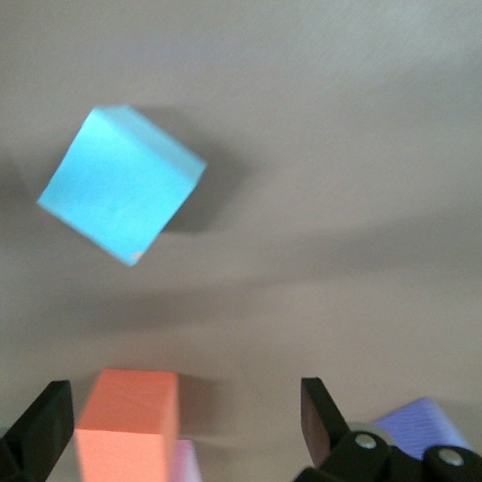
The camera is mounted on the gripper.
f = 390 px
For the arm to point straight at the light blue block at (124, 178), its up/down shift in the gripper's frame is 8.8cm up.
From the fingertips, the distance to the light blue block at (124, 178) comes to 10.2cm.
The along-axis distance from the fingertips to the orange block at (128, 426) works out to 8.6cm.
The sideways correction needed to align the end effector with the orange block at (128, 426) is 4.6cm to the left.
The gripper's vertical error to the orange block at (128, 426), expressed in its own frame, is 7.3cm down.
